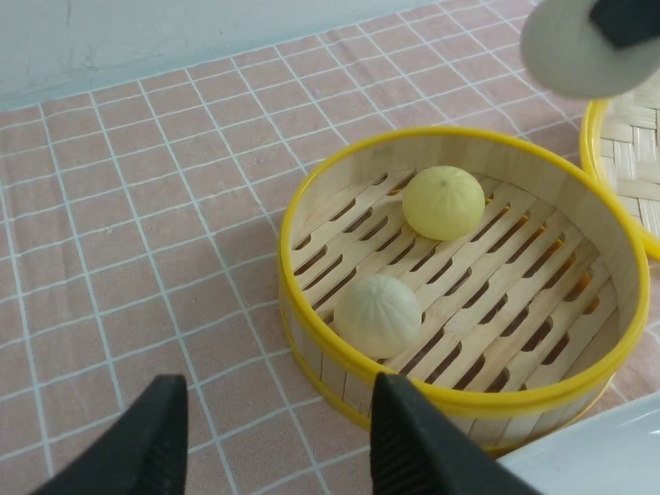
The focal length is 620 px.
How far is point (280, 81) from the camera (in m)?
0.62
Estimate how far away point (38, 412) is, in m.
0.39
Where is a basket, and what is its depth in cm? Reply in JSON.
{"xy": [532, 289], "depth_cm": 41.3}
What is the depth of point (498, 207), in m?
0.46
